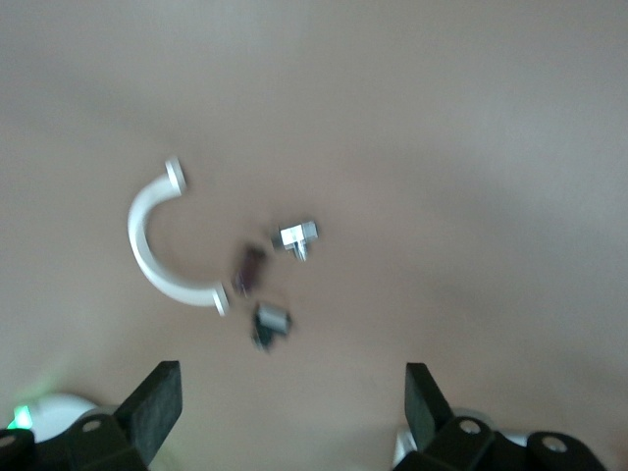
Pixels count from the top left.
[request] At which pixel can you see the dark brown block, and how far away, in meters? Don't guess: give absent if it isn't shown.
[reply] (249, 270), 0.49 m
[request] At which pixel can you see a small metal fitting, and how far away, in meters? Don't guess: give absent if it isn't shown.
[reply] (295, 237), 0.47 m
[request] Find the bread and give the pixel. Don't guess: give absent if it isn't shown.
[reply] absent
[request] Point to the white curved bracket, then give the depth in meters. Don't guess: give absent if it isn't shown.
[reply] (144, 255), 0.49 m
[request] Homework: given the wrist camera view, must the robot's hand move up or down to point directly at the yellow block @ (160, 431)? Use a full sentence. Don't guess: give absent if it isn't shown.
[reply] absent
